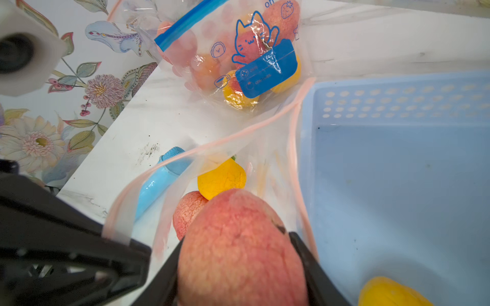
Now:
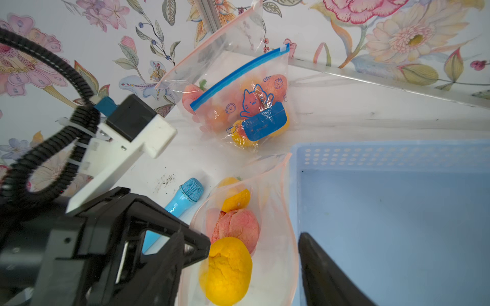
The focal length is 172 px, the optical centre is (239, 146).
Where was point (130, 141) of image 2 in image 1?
moved
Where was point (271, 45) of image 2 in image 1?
out of view
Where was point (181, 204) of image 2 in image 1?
[162, 179]
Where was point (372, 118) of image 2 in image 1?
[421, 61]
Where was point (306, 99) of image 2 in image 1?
[324, 41]
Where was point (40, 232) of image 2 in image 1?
moved
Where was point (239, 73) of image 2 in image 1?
out of view
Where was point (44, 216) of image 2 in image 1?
moved
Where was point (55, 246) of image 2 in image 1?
out of view
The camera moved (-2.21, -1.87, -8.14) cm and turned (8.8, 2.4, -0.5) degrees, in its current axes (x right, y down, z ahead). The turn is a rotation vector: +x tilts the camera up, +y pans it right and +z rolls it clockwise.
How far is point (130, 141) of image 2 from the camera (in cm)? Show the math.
In image 1: it moved, so can't triangulate
Depth ≈ 13.6 cm
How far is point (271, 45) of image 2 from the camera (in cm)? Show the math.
In image 1: out of view, so can't triangulate
Depth ≈ 53.6 cm
